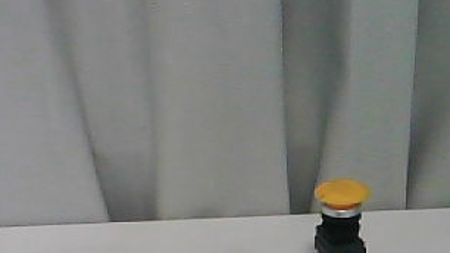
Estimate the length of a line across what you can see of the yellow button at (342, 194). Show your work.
True size ≈ 3.9 cm
Opposite edges: (315, 194), (369, 194)
Apparent size = 369 − 315 = 54 px
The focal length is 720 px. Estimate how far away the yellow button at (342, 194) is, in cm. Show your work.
Distance = focal length × true size ÷ apparent size = 720 × 3.9 ÷ 54 = 52.0 cm
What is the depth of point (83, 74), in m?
0.634
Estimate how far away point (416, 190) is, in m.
0.676
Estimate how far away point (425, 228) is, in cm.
63.1
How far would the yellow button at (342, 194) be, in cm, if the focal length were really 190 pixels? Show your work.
Distance = focal length × true size ÷ apparent size = 190 × 3.9 ÷ 54 = 13.7 cm
